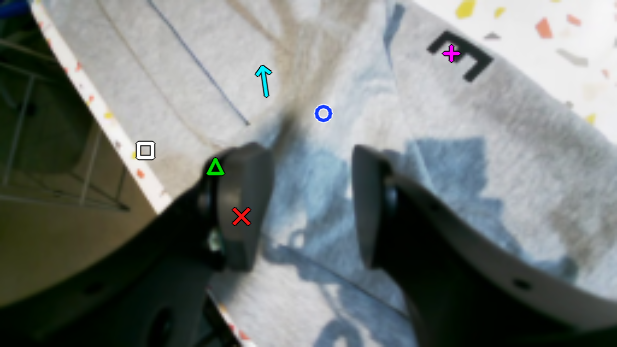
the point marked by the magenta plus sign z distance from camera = 8.2 in
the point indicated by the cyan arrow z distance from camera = 9.1 in
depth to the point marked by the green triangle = 3.4 in
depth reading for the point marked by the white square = 9.5 in
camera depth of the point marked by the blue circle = 8.1 in
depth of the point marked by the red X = 3.3 in
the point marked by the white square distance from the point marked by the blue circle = 6.0 in
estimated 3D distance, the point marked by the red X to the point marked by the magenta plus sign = 7.9 in
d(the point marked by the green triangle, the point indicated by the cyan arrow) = 6.6 in
